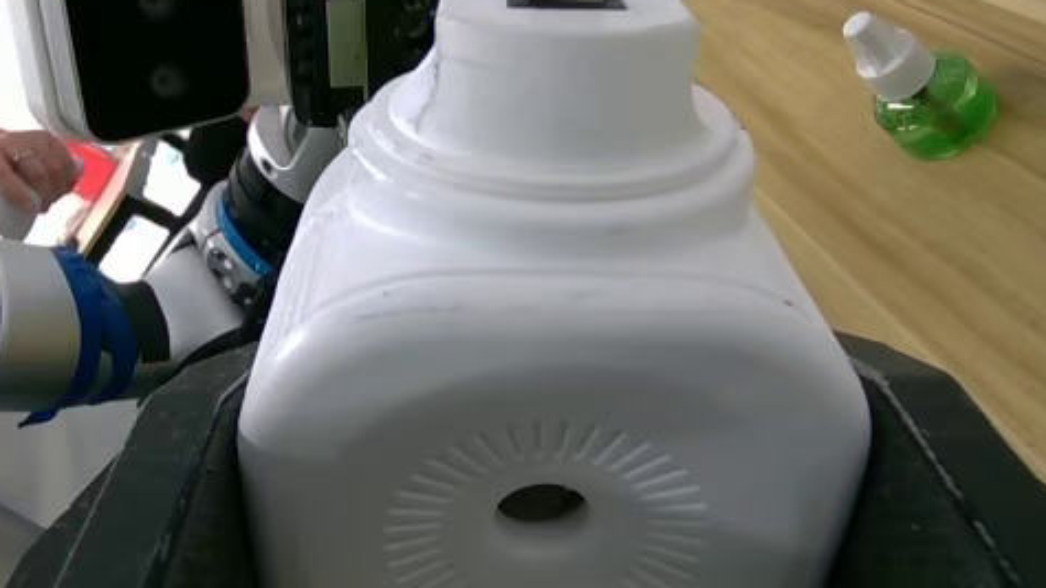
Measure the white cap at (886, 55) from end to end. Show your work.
Real size ≈ 4.4 cm
Opposite edges: (850, 19), (920, 89)
Size in the image = √((920 − 850)² + (89 − 19)²) = 99 px
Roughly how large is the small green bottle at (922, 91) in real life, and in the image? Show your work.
Real size ≈ 7.8 cm
Opposite edges: (850, 19), (973, 142)
Size in the image = √((973 − 850)² + (142 − 19)²) = 174 px
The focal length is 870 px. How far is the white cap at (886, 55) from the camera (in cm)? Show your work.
Distance = focal length × real size ÷ size in the image = 870 × 4.4 ÷ 99 = 38.7 cm
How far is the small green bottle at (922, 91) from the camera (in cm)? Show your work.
Distance = focal length × real size ÷ size in the image = 870 × 7.8 ÷ 174 = 39.0 cm
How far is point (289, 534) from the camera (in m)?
0.077
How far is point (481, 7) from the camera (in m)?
0.072
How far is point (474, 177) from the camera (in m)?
0.071
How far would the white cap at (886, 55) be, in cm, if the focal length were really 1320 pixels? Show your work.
Distance = focal length × real size ÷ size in the image = 1320 × 4.4 ÷ 99 = 58.7 cm
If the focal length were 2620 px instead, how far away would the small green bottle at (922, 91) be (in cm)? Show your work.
Distance = focal length × real size ÷ size in the image = 2620 × 7.8 ÷ 174 = 117.4 cm
